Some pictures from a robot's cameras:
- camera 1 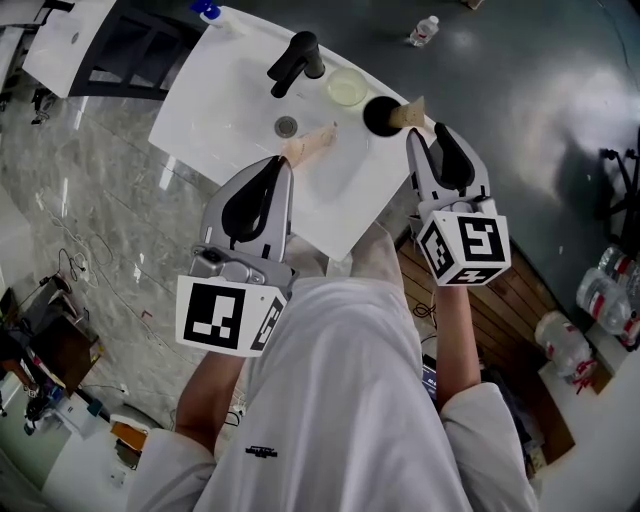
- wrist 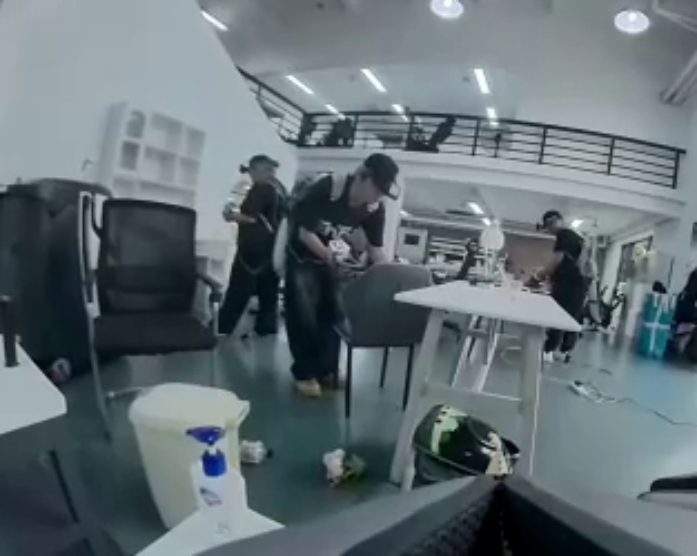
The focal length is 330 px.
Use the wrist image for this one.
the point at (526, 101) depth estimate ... 4.97 m
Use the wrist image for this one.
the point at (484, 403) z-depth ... 1.00 m
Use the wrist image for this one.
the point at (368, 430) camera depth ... 1.57 m
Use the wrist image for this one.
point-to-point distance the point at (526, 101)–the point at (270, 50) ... 5.52 m
